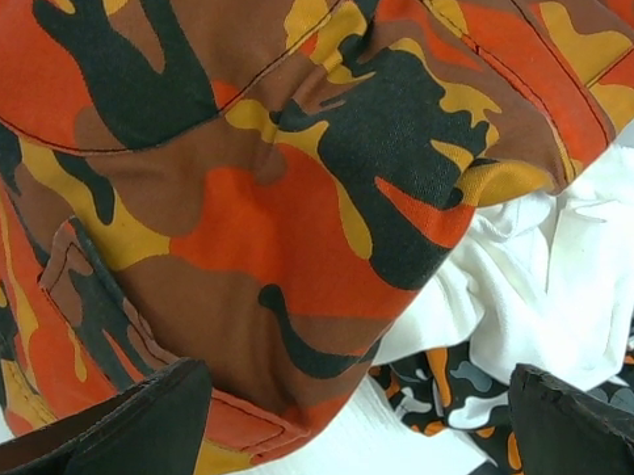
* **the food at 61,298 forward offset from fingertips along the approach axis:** Food not visible.
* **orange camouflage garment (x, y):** 250,192
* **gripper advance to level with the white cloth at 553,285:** 9 cm.
